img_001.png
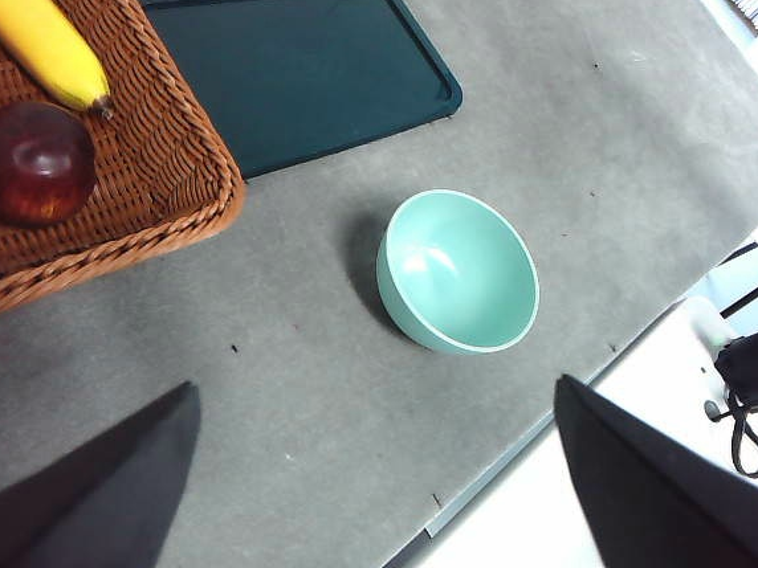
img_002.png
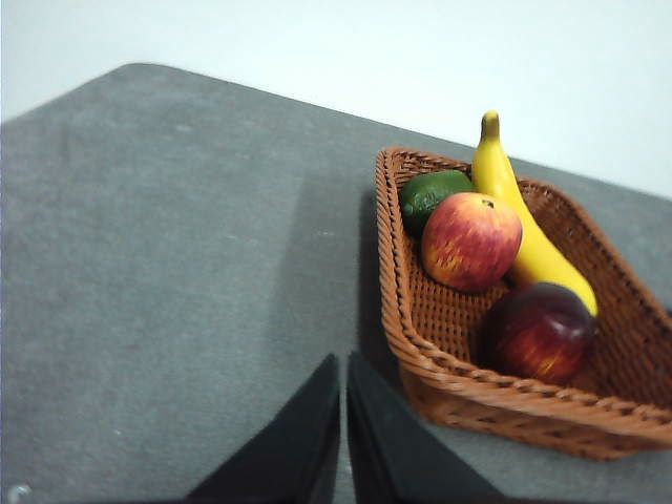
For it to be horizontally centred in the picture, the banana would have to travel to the left.
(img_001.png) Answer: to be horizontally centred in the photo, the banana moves right.
